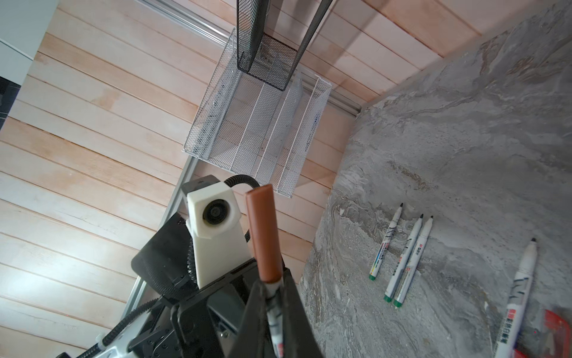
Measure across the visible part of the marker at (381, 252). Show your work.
Physical size ≈ 13.8 cm
Endpoints: (371, 280), (401, 203)
Apparent size = √((401 - 371)² + (280 - 203)²) = 83 px
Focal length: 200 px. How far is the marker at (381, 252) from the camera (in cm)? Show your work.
Distance = focal length × physical size / apparent size = 200 × 13.8 / 83 = 33.3 cm
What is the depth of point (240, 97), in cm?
58.3
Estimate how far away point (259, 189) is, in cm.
7.2
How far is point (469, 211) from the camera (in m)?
0.253
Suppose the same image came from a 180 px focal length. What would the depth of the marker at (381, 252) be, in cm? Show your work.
Distance = focal length × physical size / apparent size = 180 × 13.8 / 83 = 29.9 cm
